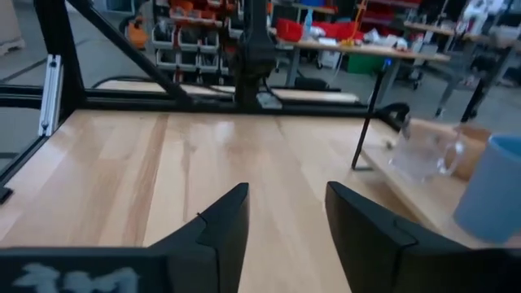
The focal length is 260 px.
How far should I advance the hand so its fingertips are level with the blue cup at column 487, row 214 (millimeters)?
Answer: 147 mm
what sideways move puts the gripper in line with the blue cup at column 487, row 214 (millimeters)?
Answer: Right 237 mm
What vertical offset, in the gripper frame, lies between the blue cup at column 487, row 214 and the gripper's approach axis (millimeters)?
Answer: Down 113 mm
